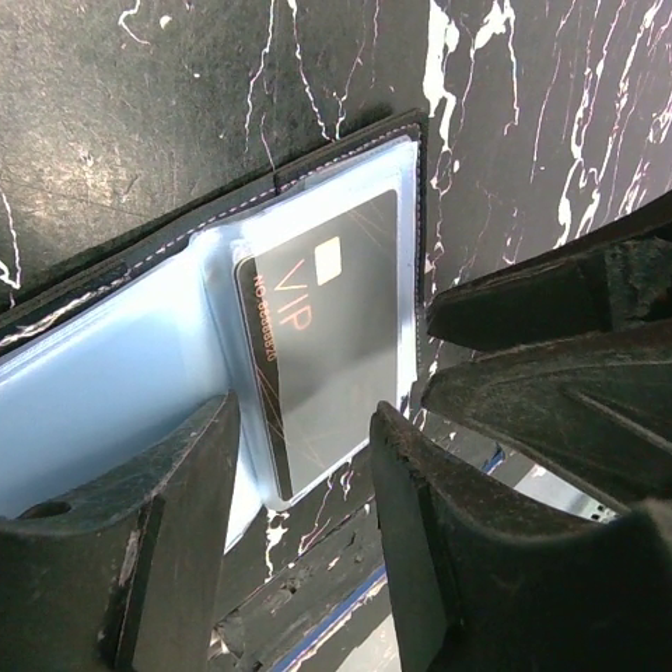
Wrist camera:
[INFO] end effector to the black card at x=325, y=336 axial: 16 mm
